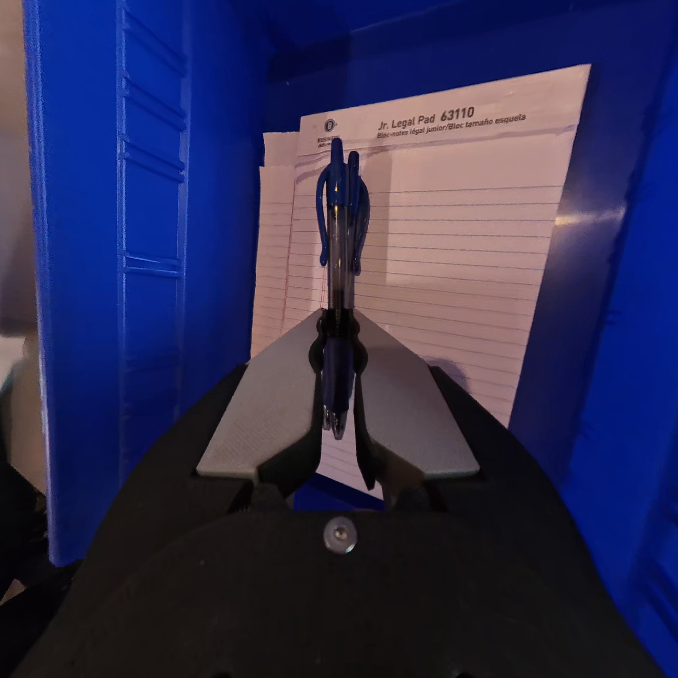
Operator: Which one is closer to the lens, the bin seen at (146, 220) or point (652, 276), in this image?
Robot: Point (652, 276)
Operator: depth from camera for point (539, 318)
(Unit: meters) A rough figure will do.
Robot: 0.12 m
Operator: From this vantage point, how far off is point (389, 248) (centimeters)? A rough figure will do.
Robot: 15 cm
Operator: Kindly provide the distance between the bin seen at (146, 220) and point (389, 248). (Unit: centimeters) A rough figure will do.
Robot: 11 cm
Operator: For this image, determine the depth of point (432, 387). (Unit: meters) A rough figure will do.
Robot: 0.09 m
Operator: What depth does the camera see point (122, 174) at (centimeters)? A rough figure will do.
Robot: 12 cm
